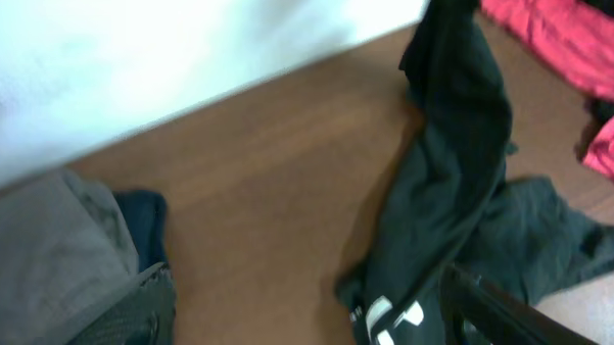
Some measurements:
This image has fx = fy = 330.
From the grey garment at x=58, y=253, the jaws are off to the right as seen in the photo.
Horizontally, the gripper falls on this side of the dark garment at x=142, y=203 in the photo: right
